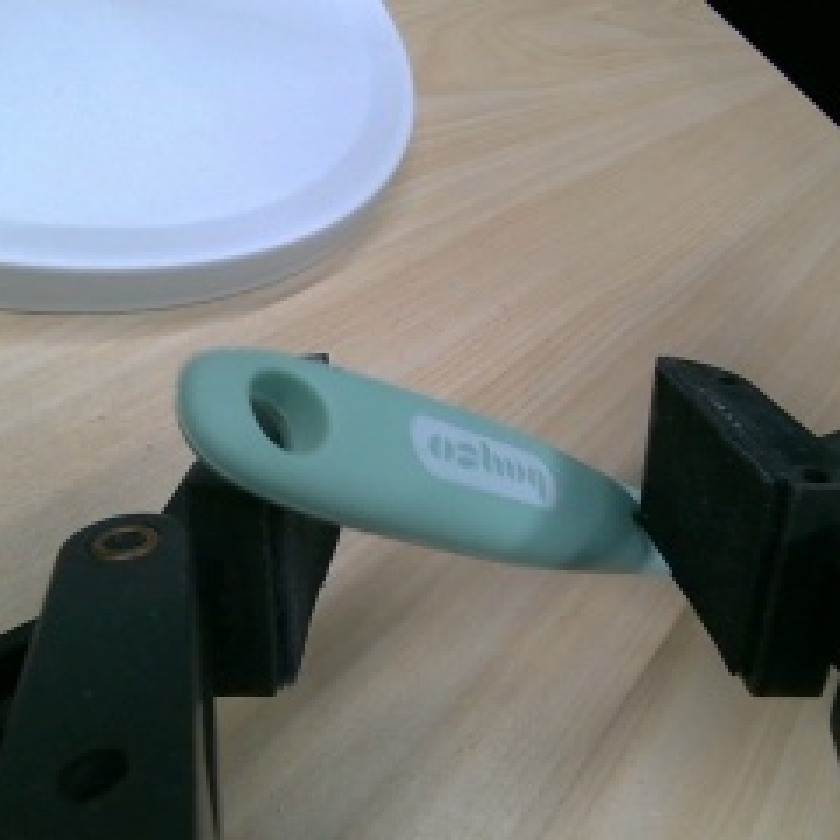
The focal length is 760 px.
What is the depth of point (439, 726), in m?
0.14
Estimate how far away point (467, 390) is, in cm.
18.4
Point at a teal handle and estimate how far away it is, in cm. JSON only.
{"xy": [344, 446], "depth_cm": 7.9}
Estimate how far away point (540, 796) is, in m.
0.14
